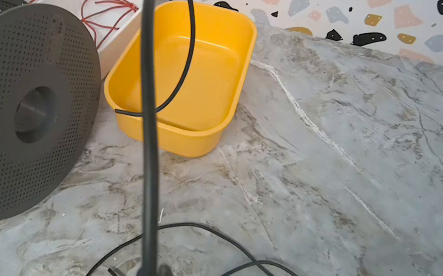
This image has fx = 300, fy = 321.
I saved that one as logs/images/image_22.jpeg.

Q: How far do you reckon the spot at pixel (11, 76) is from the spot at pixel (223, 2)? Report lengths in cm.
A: about 45.4 cm
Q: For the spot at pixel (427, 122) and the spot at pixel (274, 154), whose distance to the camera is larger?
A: the spot at pixel (427, 122)
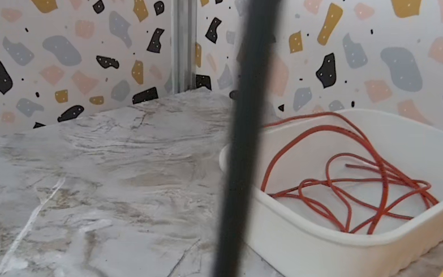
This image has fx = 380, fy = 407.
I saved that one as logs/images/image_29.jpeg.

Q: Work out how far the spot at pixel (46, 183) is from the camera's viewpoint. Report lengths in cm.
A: about 39.8 cm
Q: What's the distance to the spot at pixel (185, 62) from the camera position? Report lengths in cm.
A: about 73.5 cm
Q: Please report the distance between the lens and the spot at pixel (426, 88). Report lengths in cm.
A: about 47.0 cm
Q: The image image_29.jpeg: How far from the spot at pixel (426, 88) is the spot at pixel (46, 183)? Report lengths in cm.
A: about 44.3 cm
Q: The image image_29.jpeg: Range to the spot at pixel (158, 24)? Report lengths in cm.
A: about 70.0 cm
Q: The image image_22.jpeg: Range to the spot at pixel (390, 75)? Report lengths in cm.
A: about 54.2 cm
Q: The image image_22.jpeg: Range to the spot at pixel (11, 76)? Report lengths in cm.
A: about 22.0 cm
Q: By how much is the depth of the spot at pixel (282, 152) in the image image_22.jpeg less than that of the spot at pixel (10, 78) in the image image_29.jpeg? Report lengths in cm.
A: 13.0 cm
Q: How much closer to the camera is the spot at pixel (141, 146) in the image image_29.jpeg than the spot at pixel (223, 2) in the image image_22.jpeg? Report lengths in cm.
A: 10.2 cm
